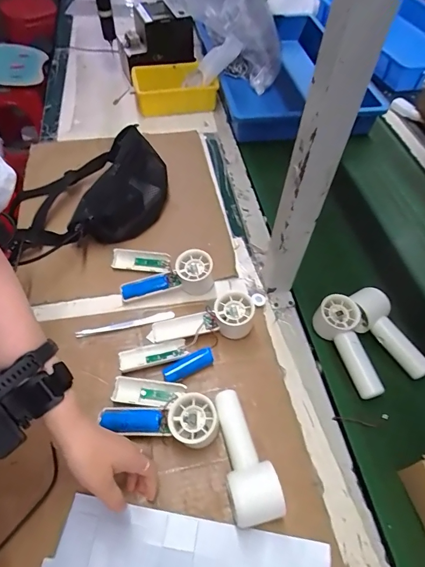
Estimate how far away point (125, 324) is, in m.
0.56
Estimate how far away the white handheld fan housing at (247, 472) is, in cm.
44.6
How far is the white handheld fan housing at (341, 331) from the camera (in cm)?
54.7
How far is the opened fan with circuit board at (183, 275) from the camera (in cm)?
60.9
